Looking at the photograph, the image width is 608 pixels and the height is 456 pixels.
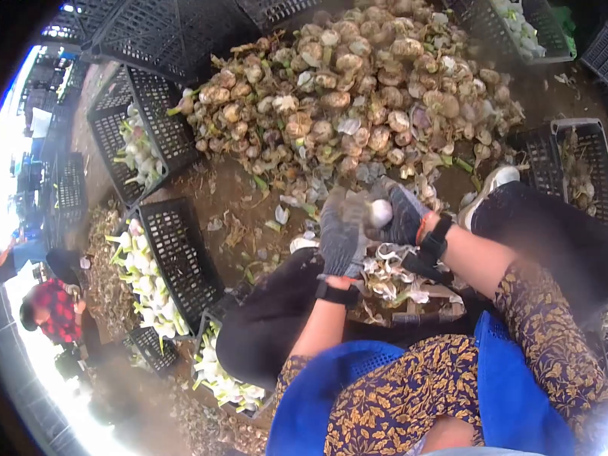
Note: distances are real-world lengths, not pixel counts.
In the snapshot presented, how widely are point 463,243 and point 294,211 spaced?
461 mm

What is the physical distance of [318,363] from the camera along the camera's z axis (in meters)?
0.264

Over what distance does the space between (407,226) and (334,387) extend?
26.7 centimetres

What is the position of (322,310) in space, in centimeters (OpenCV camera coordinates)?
(2.4, 11.3, 30.6)

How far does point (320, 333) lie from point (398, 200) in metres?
0.231

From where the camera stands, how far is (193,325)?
2.144 ft

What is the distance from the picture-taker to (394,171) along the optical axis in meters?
0.553

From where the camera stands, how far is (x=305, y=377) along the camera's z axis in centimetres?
25.0

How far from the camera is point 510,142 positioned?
42.9cm

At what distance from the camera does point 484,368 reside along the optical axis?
0.146m

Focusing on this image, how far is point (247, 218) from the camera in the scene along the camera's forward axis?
27.90 inches

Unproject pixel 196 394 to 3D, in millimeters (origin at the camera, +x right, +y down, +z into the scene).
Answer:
(-761, 1073, 1143)

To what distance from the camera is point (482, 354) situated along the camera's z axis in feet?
0.537

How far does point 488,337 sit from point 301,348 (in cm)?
24.9

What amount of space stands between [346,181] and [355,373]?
453 mm

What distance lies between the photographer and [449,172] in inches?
20.55

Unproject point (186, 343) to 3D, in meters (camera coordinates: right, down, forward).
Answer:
(-0.646, 0.594, 1.020)

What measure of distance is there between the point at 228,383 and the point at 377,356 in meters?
0.566
